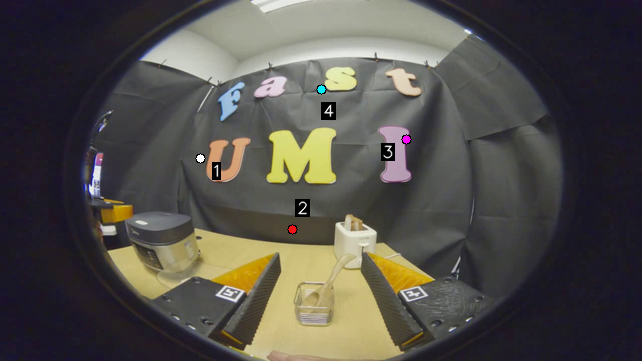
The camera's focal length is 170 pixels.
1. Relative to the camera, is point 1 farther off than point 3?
Yep.
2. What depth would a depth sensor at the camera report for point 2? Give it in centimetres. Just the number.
80.2
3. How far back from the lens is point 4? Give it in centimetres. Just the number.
86.9
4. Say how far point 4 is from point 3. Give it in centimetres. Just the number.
62.4
